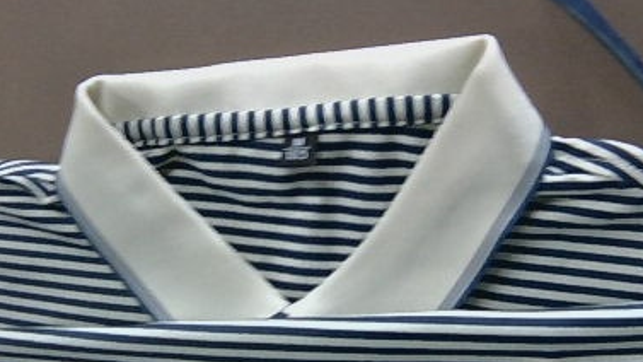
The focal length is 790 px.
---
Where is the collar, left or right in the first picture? right
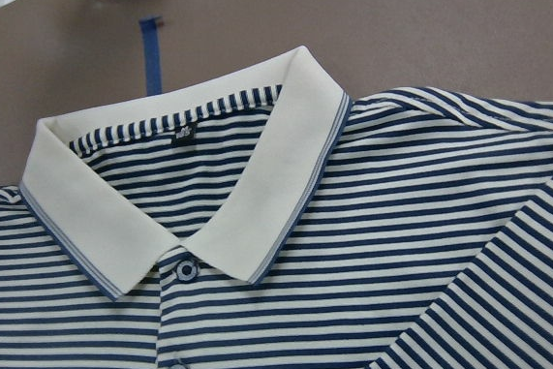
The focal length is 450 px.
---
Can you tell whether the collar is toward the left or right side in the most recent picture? left
